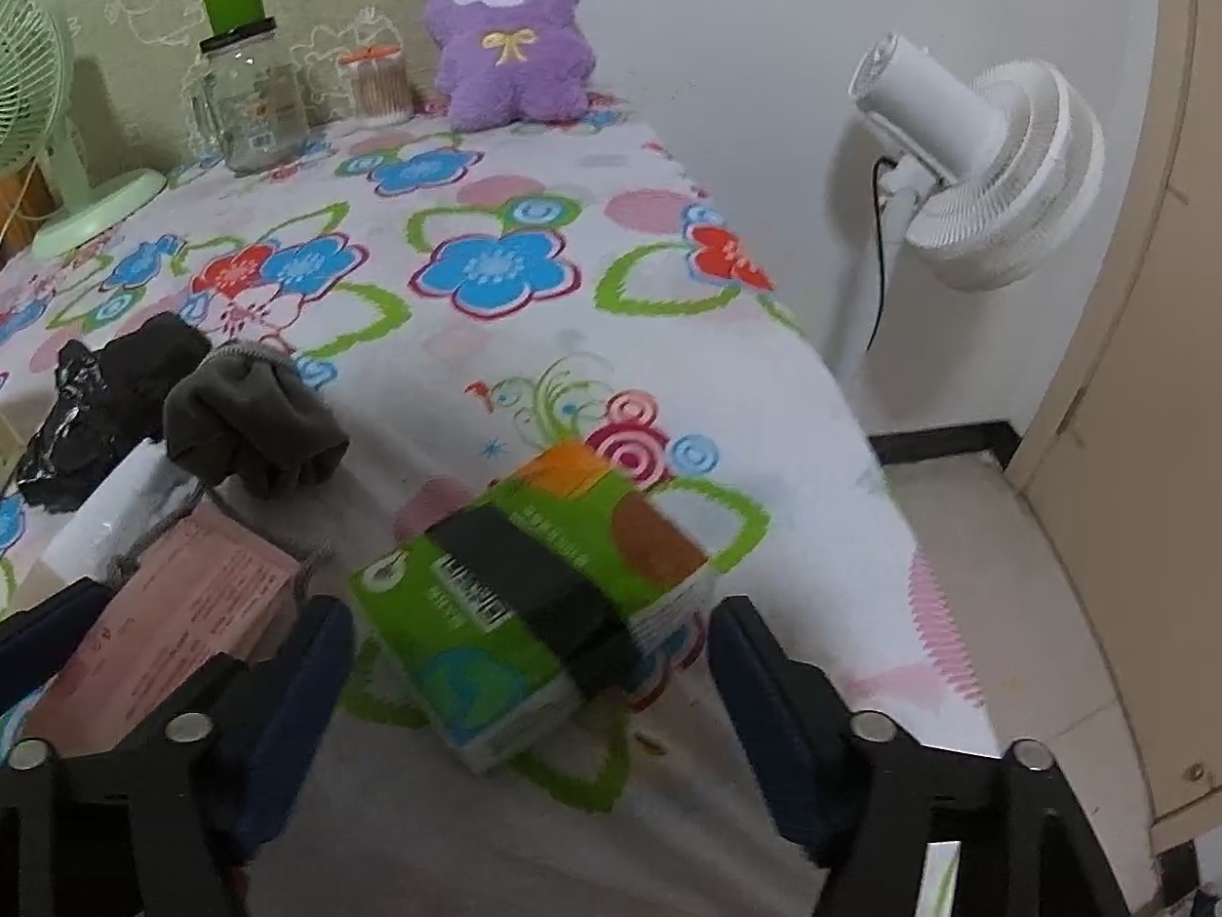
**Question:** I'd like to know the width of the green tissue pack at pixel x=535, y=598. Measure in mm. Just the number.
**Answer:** 69

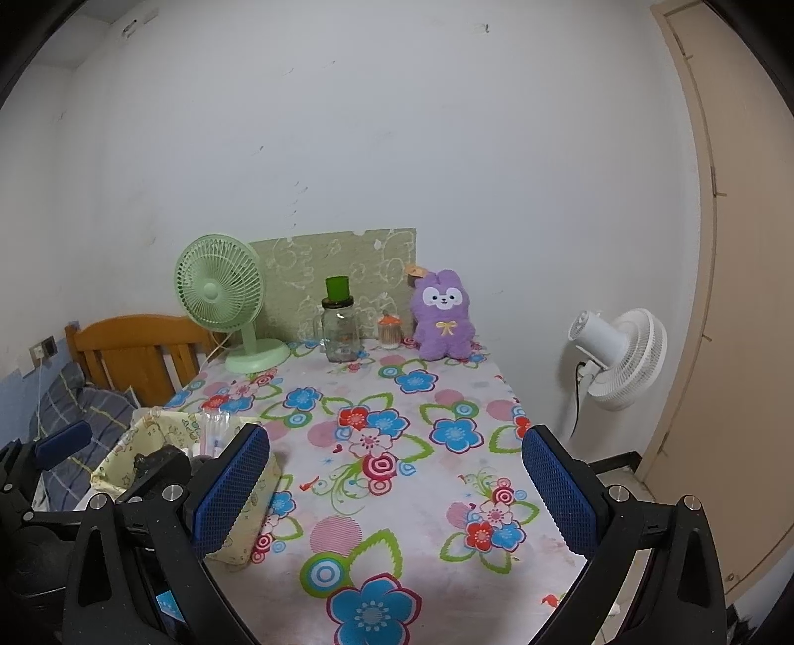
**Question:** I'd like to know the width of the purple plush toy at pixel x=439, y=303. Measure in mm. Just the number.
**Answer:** 120

